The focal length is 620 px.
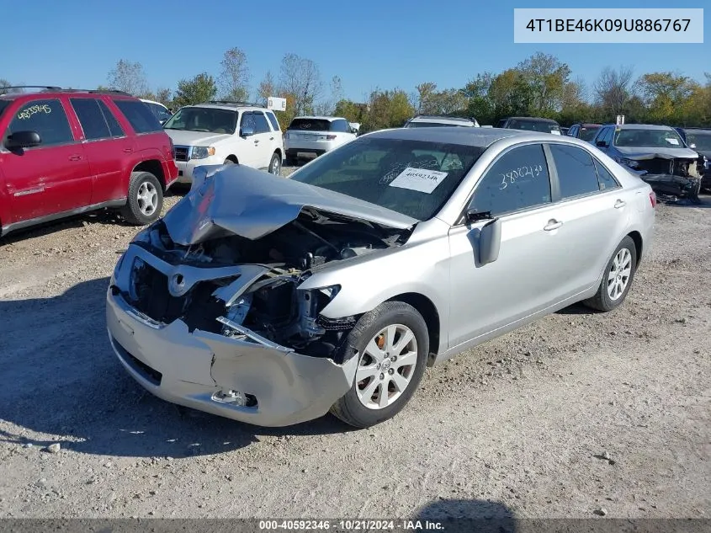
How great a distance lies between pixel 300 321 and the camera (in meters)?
3.30

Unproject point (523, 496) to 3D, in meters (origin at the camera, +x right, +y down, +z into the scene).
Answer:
(0.84, 1.15, 3.13)

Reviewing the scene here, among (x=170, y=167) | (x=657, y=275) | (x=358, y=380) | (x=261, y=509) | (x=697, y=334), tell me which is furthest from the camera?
(x=170, y=167)

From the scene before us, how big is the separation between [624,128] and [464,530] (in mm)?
13691

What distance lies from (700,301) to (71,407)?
5.93 metres

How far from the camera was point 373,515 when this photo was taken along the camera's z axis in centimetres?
293

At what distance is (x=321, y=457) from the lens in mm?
3381

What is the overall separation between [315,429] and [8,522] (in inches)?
62.7

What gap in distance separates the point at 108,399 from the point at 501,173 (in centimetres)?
304

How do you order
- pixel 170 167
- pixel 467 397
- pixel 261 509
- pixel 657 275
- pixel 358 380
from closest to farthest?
pixel 261 509, pixel 358 380, pixel 467 397, pixel 657 275, pixel 170 167

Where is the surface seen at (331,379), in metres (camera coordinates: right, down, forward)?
(-0.12, 0.59, 3.27)

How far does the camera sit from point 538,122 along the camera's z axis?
66.7 ft

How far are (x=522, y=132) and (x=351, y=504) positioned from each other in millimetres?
3347

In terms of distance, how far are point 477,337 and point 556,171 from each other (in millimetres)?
1662

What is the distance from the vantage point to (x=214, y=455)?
11.0 ft

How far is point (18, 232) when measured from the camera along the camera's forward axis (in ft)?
25.9

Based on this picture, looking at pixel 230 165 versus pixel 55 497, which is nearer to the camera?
pixel 55 497

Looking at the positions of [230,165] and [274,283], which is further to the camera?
[230,165]

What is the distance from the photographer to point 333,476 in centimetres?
322

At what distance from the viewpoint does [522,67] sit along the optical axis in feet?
141

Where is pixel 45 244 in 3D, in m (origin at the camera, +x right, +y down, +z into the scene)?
(-3.73, -0.26, 7.51)

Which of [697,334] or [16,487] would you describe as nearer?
[16,487]

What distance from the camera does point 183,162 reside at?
10961 millimetres
